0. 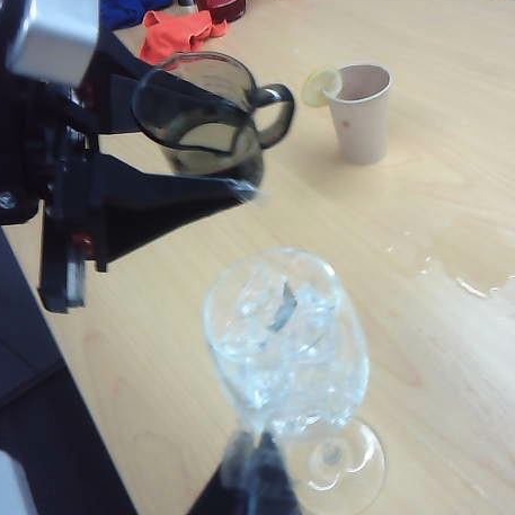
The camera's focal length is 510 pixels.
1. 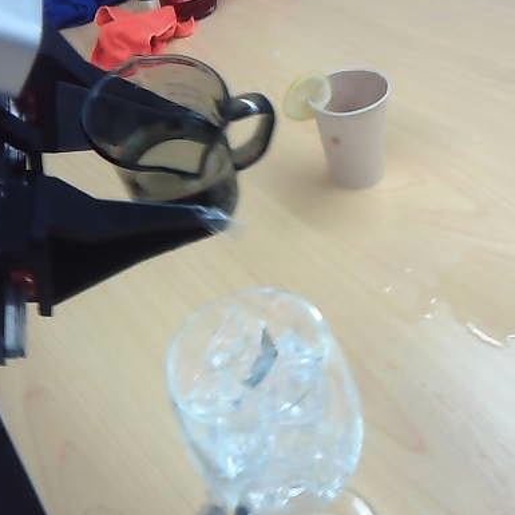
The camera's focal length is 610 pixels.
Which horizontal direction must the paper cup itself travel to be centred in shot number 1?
left
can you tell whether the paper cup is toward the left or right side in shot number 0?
right
